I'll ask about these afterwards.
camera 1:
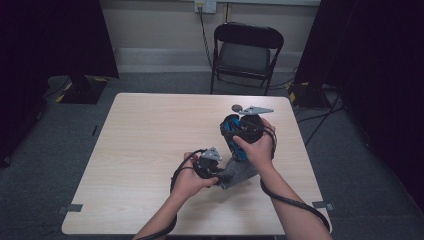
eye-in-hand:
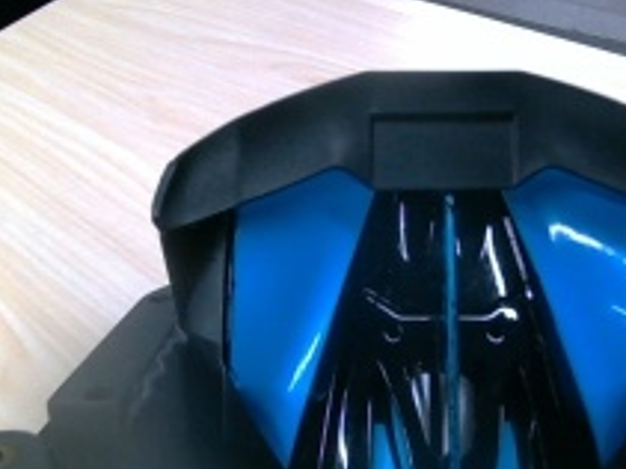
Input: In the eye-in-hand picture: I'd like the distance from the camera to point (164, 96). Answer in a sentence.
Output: It's about 428 millimetres away.
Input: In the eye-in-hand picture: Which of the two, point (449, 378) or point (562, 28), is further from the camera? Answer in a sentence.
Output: I think point (562, 28).
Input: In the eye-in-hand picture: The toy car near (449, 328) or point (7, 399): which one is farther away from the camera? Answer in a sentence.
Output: Point (7, 399) is more distant.
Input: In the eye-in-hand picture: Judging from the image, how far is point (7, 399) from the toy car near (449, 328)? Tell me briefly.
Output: About 268 millimetres apart.
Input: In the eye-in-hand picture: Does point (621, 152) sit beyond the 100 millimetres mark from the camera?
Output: No
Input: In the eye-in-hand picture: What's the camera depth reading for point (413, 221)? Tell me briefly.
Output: Roughly 75 millimetres.
